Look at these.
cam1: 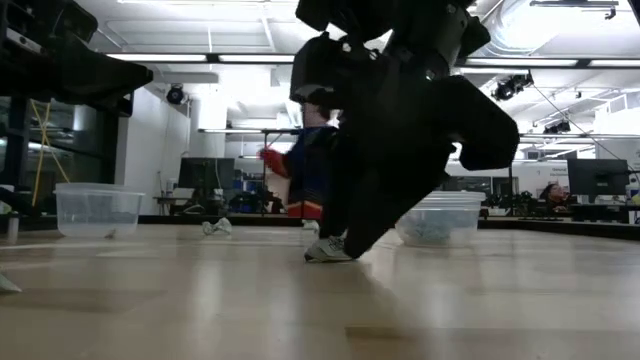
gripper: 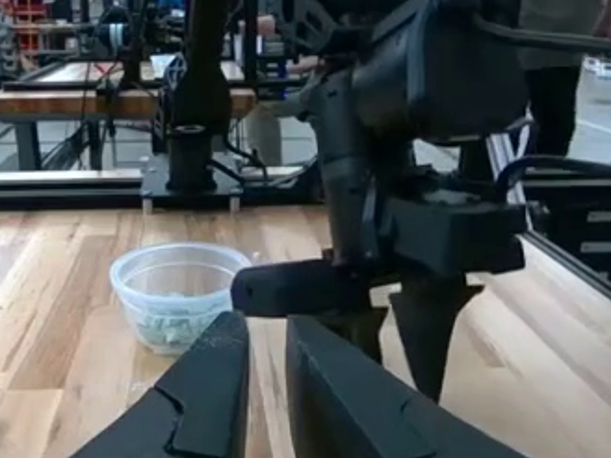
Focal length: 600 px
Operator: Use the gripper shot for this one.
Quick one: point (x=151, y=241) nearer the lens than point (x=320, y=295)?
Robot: No.
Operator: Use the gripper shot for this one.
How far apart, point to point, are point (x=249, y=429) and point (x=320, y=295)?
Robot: 4.2 inches.
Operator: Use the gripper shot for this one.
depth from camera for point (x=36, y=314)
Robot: 18.9 inches.
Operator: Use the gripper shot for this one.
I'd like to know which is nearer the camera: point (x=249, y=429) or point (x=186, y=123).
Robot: Point (x=249, y=429).
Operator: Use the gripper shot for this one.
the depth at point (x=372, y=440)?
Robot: 2.6 inches.
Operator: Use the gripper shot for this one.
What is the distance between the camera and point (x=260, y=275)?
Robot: 12.9 inches.
